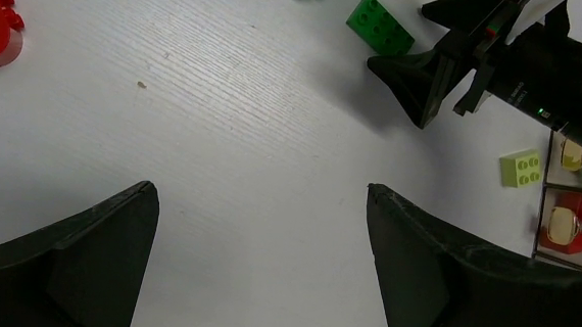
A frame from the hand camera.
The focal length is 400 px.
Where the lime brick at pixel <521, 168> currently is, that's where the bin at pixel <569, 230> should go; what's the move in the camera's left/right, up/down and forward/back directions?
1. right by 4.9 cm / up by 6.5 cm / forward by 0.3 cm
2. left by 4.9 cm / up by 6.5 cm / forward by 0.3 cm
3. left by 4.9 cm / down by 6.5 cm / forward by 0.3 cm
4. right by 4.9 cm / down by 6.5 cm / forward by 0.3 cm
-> 2
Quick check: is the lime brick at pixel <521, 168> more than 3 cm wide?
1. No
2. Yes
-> 2
